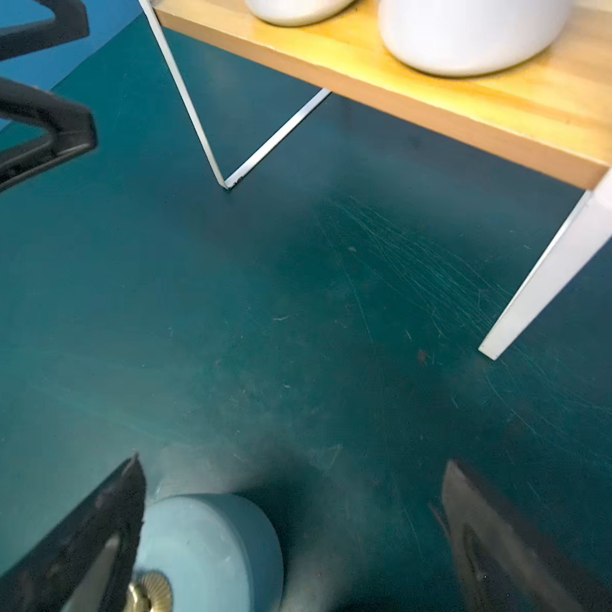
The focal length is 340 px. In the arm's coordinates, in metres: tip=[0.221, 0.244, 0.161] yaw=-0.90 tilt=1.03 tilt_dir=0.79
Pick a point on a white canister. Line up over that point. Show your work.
White canister: at (448, 36)
Spot straight below the gripper: (329, 508)
Offset right in the image ≈ 0.067 m
Offset up in the image ≈ 0.139 m
Image right, in the arm's axes = (cos(yaw), sin(yaw)) = (cos(-0.90), sin(-0.90)) = (0.622, -0.783)
Image up, in the arm's axes = (-sin(yaw), cos(yaw)) = (0.783, 0.622)
Move = offset right * image right + offset up * image up = 0.067 * (0.622, -0.783) + 0.139 * (0.783, 0.622) = (0.151, 0.034) m
New position = tip + move = (0.221, 0.244) + (0.151, 0.034) = (0.372, 0.278) m
Distance to move = sqrt(0.151^2 + 0.034^2) = 0.155 m
Lined up before the move (within 0.02 m)? 0.155 >= 0.02, so no
